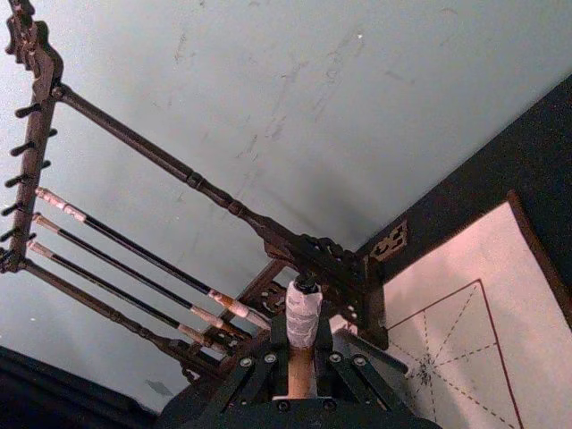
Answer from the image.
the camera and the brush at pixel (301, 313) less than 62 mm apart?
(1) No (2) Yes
1
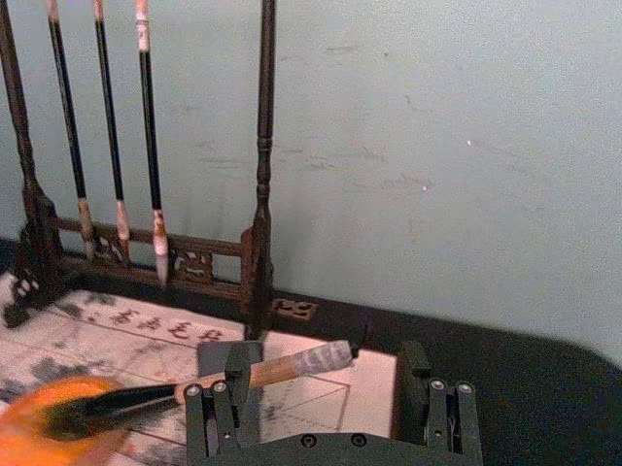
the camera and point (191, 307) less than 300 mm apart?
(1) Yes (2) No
2
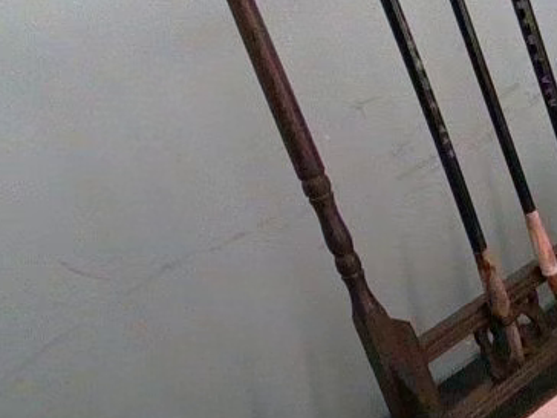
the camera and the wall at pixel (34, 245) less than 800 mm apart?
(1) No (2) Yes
2
